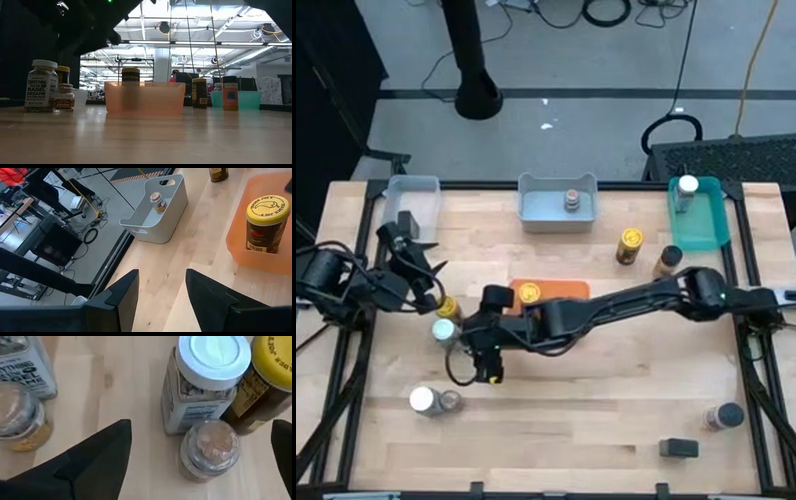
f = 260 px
In gripper-forward terms, how far away is the small cork-topped jar @ (x=209, y=448) from the tips?
5.2 centimeters.
can u tell if the small cork-topped jar @ (x=209, y=448) is left or right of gripper
Right.
What distance is the yellow-lidded jar @ (x=282, y=368) from the robot's fingertips?
7.2 centimeters.
My hand camera: how far up or down to the small cork-topped jar @ (x=209, y=448) from my aim?
4.6 centimeters down.
